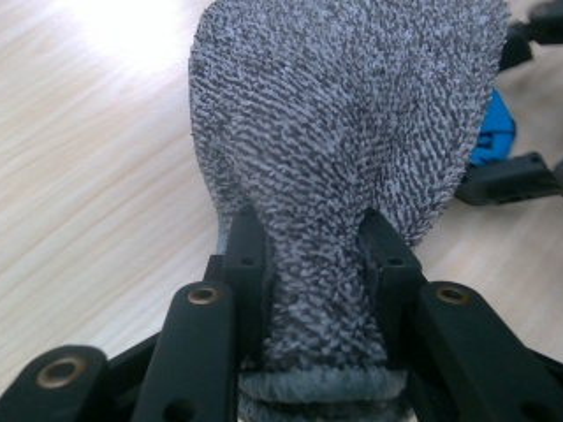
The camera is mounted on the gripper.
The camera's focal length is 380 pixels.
I'd like to know which is nearer the camera: the grey knitted cloth seen at <343, 150> or the surface at <115, 95>. The grey knitted cloth seen at <343, 150>
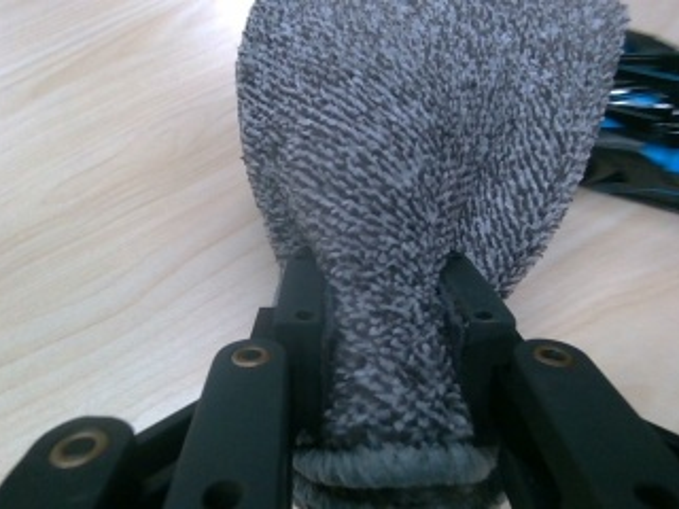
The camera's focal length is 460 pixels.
I'd like to know which is nearer the camera: the grey cloth seen at <431, 160> or the surface at <257, 270>. The grey cloth seen at <431, 160>
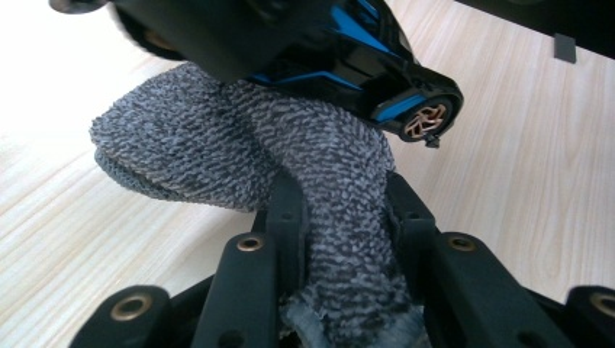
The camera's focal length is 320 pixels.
I'd like to know which is nearer the camera: the surface at <303, 89> or the copper-coloured hub seen at <425, 121>. The surface at <303, 89>
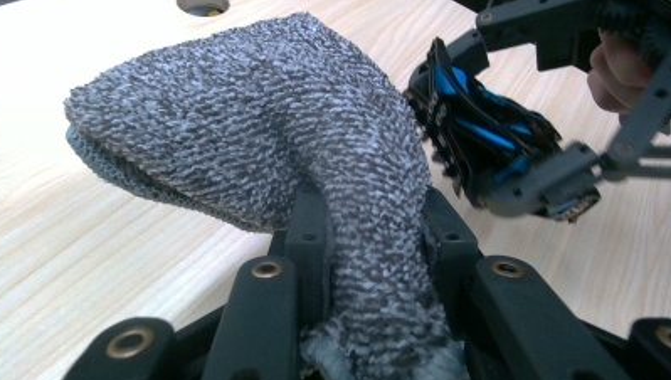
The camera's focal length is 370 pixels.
I'd like to know which is nearer the camera: the surface at <638, 355> or the surface at <365, 207>. The surface at <638, 355>
